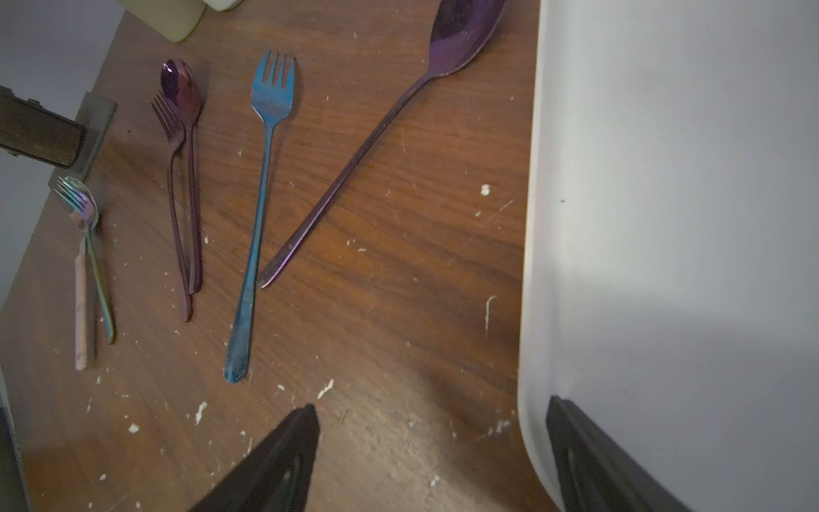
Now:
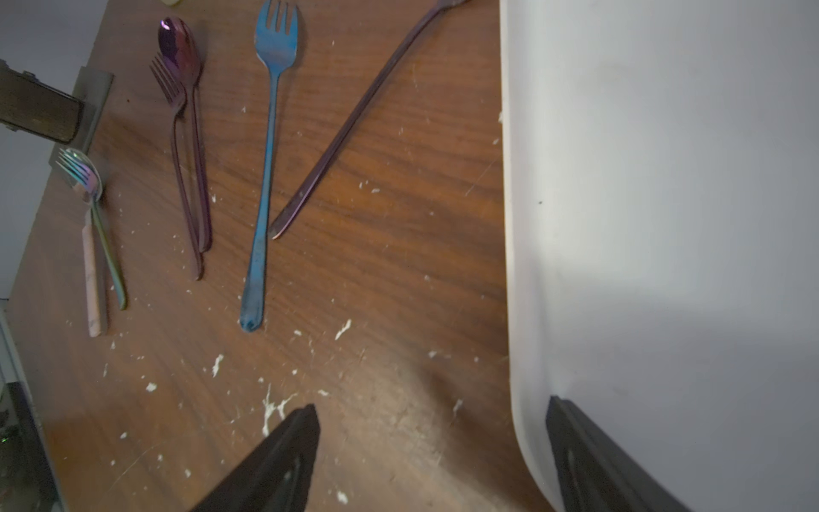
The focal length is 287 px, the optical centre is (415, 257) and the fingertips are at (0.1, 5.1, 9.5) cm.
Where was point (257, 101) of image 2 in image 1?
[252, 147]
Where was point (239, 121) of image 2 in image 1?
[234, 164]
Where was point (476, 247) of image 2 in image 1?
[457, 318]
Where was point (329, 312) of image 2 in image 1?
[313, 369]
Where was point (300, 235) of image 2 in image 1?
[287, 287]
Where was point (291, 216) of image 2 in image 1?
[280, 267]
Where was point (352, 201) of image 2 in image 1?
[339, 258]
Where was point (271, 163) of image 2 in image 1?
[263, 212]
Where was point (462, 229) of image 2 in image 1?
[445, 299]
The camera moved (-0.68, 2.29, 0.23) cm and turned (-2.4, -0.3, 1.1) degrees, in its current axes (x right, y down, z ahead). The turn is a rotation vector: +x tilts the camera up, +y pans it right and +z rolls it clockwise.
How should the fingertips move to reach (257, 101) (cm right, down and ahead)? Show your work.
In image 1: (252, 147)
Lens distortion: small, but non-square pixels can throw off triangulation
Depth: about 21.6 cm
Right of the camera: about -11.9 cm
Down from the camera: about -10.9 cm
Offset = (right, down, depth) - fingertips = (-11.9, -10.9, 21.6) - (0.1, 5.1, 9.5) = (-12.0, -16.0, 12.1) cm
Between the fingers? no
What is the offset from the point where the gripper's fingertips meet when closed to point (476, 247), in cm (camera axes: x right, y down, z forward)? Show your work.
In image 1: (457, 318)
Lens distortion: small, but non-square pixels can throw off triangulation
Depth: about 12.0 cm
Right of the camera = (x - centre x) * depth / focal length = (476 - 415) * 12.0 / 287 = 2.6 cm
Down from the camera = (y - centre y) * depth / focal length = (247 - 257) * 12.0 / 287 = -0.4 cm
Offset = (right, down, depth) - fingertips = (2.6, -0.4, 12.0) - (0.1, 5.1, 9.5) = (2.5, -5.5, 2.5) cm
Between the fingers? no
